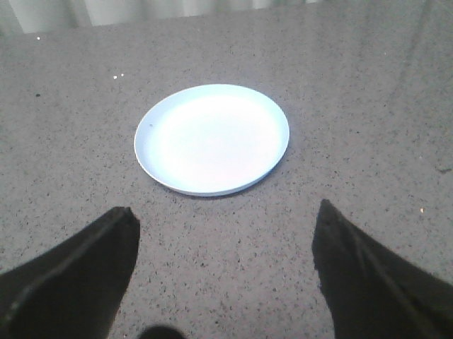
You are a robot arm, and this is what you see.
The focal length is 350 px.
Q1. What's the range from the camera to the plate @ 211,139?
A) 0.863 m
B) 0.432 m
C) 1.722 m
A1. B

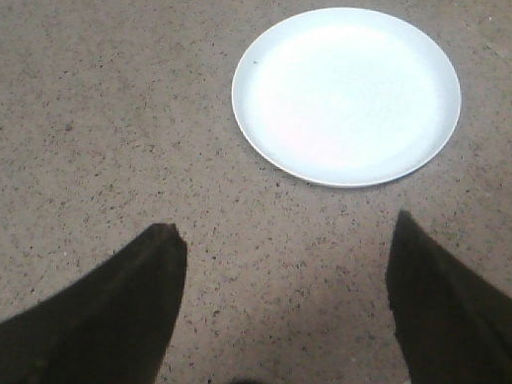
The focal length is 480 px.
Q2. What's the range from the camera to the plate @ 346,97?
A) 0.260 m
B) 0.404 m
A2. B

